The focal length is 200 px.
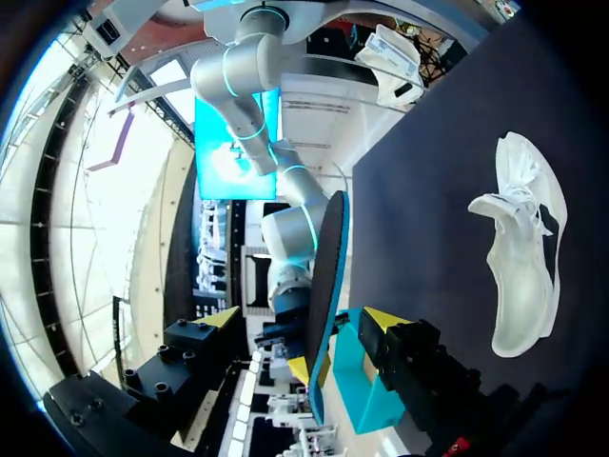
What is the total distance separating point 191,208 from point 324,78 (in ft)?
19.22

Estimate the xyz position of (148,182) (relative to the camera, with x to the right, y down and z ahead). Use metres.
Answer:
(-4.056, -1.347, 4.061)

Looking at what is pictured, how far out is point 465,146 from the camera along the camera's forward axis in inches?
10.73

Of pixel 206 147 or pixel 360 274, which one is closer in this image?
pixel 360 274

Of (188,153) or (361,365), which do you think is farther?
(188,153)

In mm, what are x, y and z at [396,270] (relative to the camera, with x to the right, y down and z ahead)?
(291, 116, 570)

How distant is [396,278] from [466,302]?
0.961ft

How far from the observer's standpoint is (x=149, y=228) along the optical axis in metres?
4.43

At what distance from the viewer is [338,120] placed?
371.3cm

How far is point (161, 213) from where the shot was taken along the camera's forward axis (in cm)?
460.6

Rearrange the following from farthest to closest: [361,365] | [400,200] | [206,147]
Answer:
[206,147] → [361,365] → [400,200]

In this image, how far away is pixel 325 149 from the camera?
5132 millimetres

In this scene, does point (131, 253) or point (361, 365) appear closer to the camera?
point (361, 365)

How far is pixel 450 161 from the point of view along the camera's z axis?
0.33m

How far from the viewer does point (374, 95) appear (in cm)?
170.0

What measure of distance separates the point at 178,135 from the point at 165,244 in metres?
3.15

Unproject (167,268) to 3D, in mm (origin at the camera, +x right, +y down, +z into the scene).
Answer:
(-3999, 1060, 4964)

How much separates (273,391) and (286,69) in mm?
7929

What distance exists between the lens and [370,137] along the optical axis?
8.200 feet

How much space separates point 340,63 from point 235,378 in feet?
29.42

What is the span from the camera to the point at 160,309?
169.39 inches

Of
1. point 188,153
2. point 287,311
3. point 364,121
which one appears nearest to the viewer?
point 287,311

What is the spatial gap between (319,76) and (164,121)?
4.61 metres
